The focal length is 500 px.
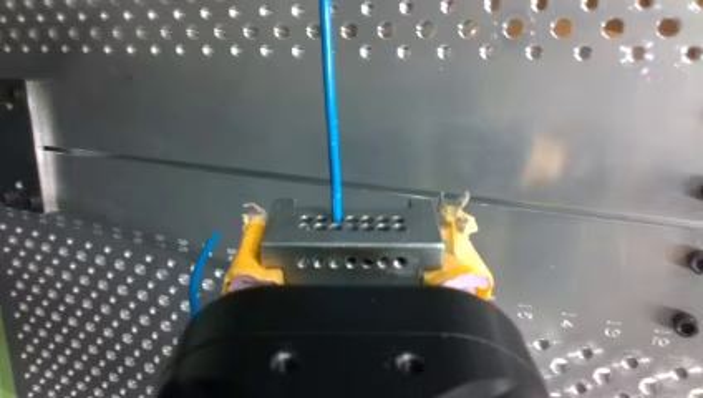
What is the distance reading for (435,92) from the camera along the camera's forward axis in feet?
0.80

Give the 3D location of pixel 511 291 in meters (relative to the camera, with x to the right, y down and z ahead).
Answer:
(0.082, 0.044, 0.252)

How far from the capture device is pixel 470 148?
0.798 feet

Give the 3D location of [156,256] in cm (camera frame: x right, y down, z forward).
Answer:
(-13.5, 3.6, 34.9)

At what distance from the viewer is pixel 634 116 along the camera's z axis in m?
0.21

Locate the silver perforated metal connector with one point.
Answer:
(349, 241)

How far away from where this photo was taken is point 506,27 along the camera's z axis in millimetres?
224

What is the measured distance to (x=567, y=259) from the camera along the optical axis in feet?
0.78

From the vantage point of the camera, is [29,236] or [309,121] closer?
[309,121]

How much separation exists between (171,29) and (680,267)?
0.969 feet

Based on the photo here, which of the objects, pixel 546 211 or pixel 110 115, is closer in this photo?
pixel 546 211

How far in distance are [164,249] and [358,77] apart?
186 mm

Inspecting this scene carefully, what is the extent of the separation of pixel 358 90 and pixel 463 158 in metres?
0.07

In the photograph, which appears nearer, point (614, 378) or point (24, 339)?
point (614, 378)

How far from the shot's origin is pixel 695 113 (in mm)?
203

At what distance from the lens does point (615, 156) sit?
21.8 centimetres

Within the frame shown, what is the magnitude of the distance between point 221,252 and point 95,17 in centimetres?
17.1

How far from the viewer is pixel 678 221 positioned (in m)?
0.21
